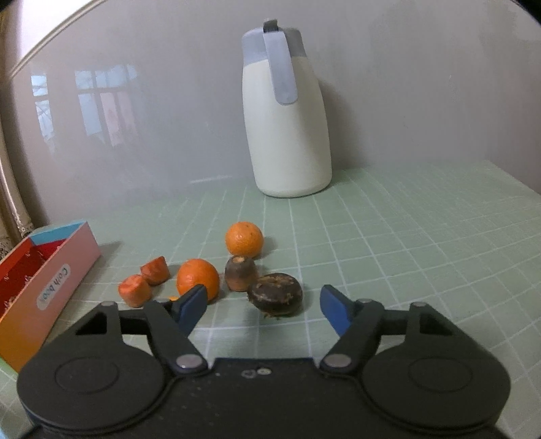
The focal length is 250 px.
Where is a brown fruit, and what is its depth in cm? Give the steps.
Location: (241, 270)
Endpoints: (241, 256), (241, 291)
Apparent size = 291 - 256 = 35 px
Actual size ≈ 3.0 cm
Distance from the camera = focal length · actual size / apparent size = 250 · 3.0 / 35 = 21.4 cm
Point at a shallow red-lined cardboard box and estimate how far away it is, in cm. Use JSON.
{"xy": [55, 265], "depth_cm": 21.4}
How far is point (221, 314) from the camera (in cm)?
19.3
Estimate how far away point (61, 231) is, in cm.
29.8
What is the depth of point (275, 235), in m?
0.288
